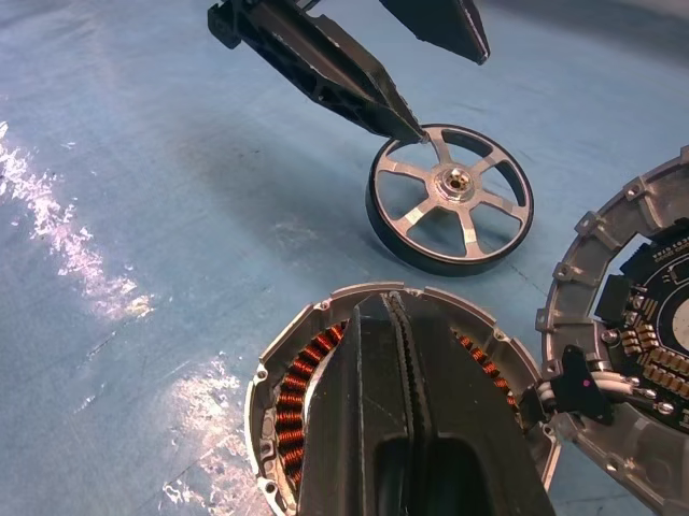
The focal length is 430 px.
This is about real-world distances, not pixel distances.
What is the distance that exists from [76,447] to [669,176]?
0.21 meters

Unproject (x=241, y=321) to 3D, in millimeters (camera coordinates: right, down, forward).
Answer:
(-43, 27, 186)

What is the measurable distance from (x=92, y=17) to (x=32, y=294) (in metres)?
0.36

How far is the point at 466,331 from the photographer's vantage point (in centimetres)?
15.8

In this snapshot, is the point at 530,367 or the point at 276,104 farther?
the point at 276,104

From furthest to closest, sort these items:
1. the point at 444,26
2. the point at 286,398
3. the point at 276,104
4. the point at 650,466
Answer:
the point at 276,104
the point at 444,26
the point at 286,398
the point at 650,466

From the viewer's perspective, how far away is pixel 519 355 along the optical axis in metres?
0.14

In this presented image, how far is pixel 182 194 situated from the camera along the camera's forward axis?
242 mm

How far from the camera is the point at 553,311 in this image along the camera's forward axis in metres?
0.14

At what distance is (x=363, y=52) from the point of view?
0.517ft

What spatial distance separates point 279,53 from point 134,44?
0.992 feet

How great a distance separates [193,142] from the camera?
0.28 m

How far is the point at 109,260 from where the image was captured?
208mm

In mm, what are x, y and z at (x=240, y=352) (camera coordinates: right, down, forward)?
(-41, 38, 176)

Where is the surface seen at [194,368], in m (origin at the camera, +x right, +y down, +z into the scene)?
(-0.058, 0.044, 0.170)

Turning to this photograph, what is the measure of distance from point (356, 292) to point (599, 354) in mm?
79

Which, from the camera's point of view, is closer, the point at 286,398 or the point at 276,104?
the point at 286,398

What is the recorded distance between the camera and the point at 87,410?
0.16 metres

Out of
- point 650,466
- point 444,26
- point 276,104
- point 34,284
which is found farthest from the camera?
point 276,104

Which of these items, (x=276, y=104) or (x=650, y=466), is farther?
(x=276, y=104)

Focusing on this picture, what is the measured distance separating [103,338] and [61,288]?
40 millimetres

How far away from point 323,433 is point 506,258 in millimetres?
176

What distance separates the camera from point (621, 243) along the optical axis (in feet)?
0.41
